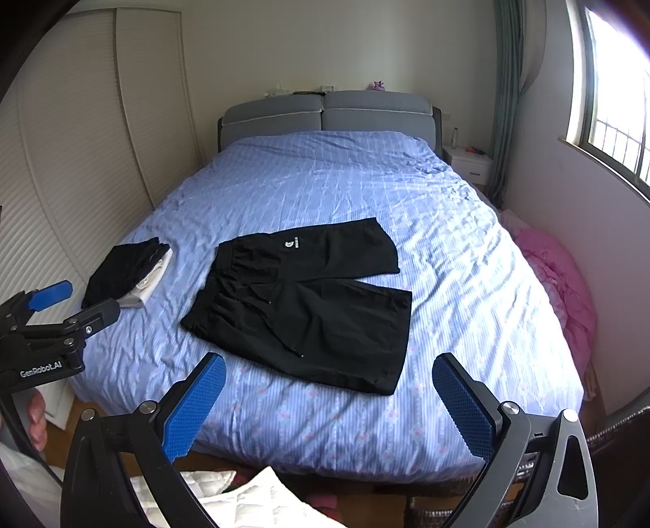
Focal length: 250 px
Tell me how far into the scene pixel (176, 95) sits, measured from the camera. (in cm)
About 154.8 cm.

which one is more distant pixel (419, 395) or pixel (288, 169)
The farther one is pixel (288, 169).

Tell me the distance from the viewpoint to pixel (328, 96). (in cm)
Somewhere near 163.9 cm.

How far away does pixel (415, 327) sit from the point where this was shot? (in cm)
Somewhere near 51.3 cm.

